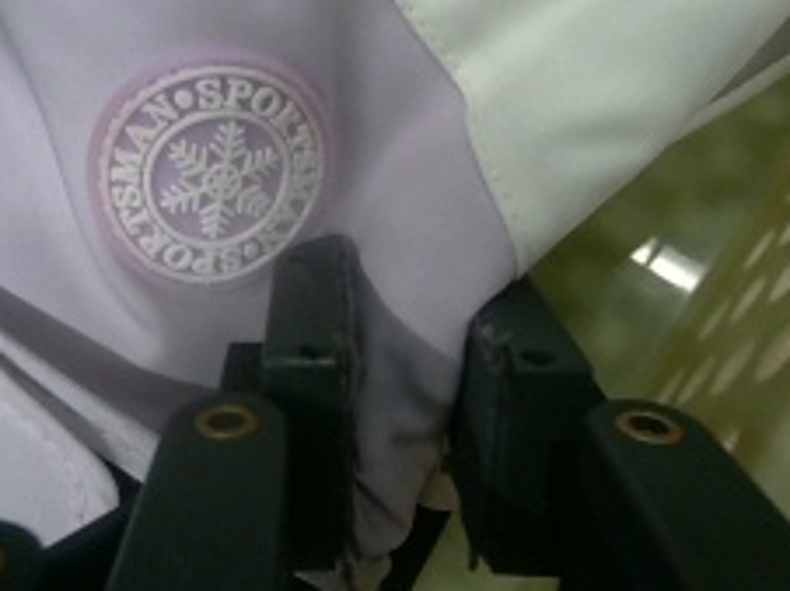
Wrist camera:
Please work out how wide the round snowflake badge is. Tell me briefly.

Somewhere near 1.0 inches.

Quick one: depth of the round snowflake badge? Answer in a sentence.

That's 3.5 inches.

